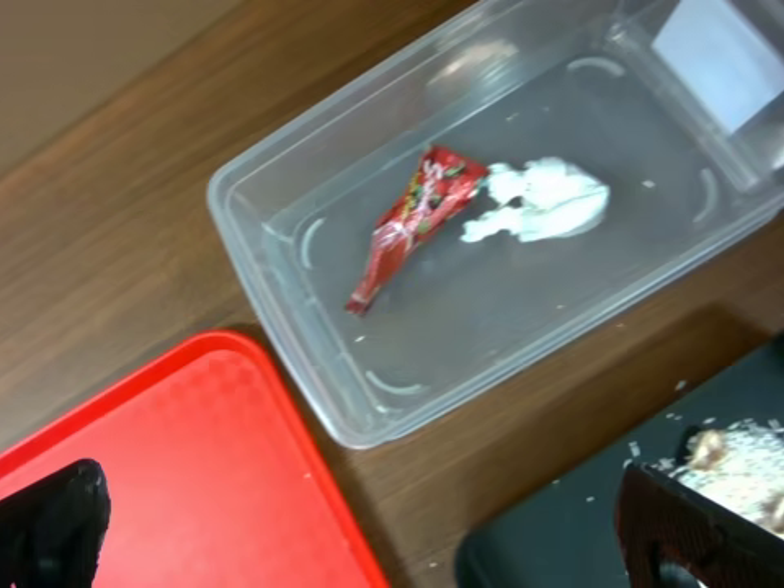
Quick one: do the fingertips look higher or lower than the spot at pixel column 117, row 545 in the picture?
Higher.

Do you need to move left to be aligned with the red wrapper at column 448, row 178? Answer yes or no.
No.

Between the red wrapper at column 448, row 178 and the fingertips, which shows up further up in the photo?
The red wrapper at column 448, row 178.

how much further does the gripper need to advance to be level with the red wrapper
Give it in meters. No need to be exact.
0.30 m forward.

